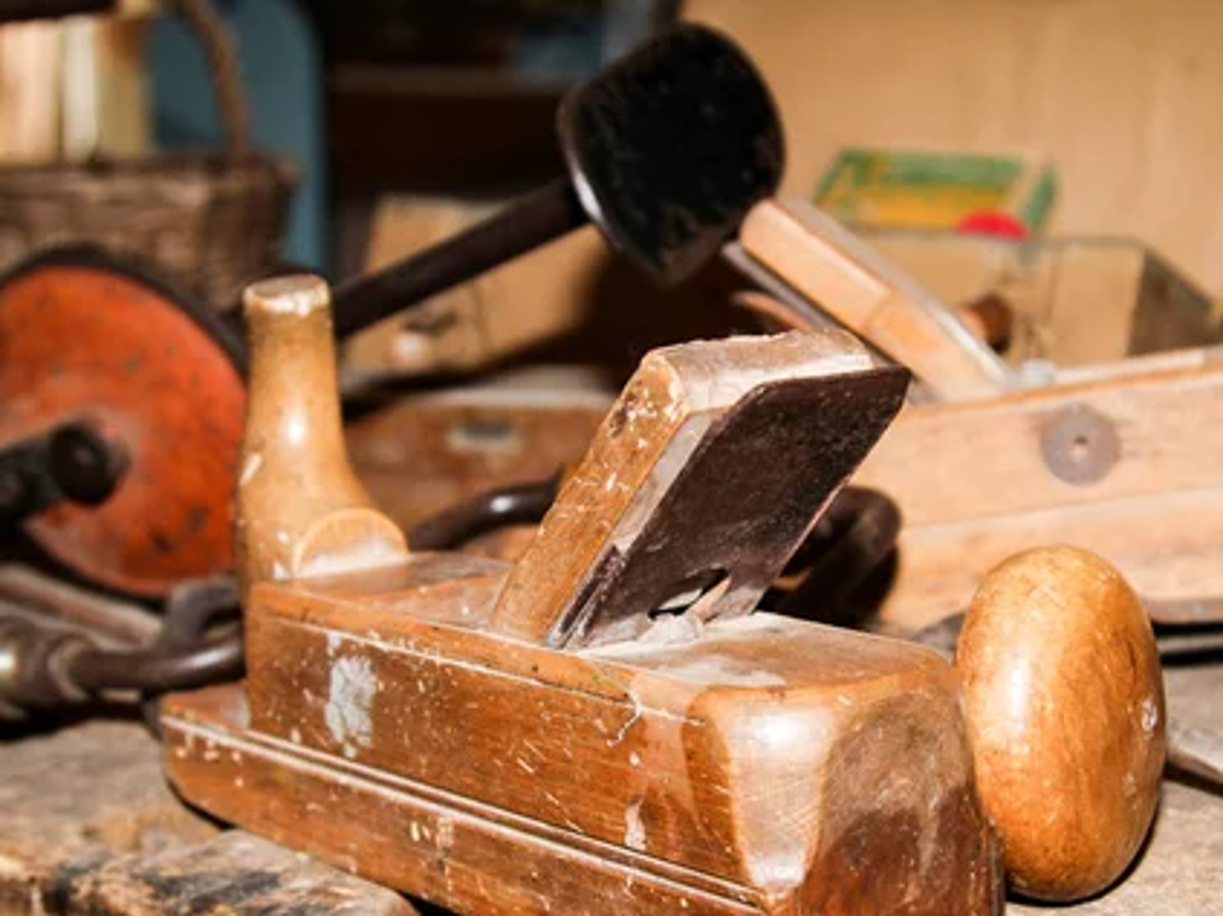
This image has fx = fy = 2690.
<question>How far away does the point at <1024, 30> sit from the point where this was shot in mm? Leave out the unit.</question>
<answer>1074</answer>
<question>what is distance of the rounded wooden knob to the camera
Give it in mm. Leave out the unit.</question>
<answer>604</answer>
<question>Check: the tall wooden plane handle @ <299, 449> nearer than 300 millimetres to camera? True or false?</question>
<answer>false</answer>
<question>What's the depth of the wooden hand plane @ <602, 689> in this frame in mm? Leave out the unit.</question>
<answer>586</answer>
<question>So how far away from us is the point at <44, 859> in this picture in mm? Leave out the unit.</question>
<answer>701</answer>
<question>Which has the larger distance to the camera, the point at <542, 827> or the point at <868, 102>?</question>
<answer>point at <868, 102></answer>
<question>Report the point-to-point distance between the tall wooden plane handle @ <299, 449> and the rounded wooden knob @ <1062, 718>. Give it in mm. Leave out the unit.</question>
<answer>220</answer>
